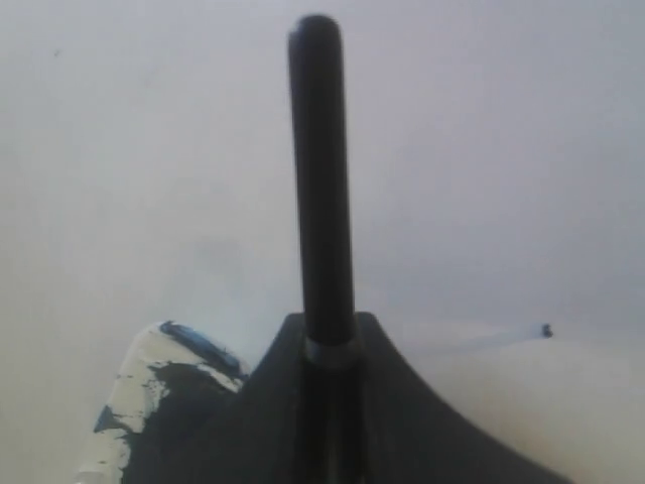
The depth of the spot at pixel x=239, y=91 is 151 millimeters.
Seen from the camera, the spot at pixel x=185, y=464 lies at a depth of 66 millimeters.
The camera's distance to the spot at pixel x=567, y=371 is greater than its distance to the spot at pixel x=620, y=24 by 21 millimeters.
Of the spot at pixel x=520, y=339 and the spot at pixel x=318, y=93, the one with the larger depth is the spot at pixel x=520, y=339.
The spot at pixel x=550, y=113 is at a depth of 99 millimeters.
